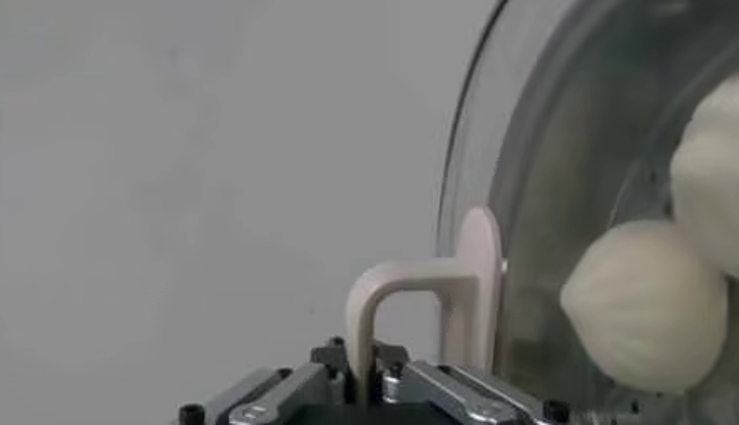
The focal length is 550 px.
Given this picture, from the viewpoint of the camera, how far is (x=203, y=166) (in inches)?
19.18

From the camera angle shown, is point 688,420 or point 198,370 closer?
point 688,420

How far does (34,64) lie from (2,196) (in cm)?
12.4

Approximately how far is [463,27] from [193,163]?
0.879 feet

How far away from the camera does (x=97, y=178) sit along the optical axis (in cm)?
48.3

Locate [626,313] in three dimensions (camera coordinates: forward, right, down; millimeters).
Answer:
(241, 109, 43)

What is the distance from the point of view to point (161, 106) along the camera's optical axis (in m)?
0.478

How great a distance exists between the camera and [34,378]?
0.501 meters

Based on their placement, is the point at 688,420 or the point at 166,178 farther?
the point at 166,178

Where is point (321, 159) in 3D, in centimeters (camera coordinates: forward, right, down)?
(49.5, -4.4, -4.7)

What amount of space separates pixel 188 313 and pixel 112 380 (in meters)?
0.101

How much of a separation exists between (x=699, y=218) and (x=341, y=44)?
0.354m

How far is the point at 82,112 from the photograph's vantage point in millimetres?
475

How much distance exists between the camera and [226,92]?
481 mm

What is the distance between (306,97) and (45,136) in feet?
0.786

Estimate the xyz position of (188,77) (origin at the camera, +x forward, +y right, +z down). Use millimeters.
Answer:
(476, -161, -119)

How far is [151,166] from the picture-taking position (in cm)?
48.4

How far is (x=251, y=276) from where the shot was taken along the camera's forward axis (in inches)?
19.82

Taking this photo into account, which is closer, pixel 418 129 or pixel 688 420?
pixel 688 420

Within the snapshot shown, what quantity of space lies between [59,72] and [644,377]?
495 mm

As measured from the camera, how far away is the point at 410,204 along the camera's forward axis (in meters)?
0.508
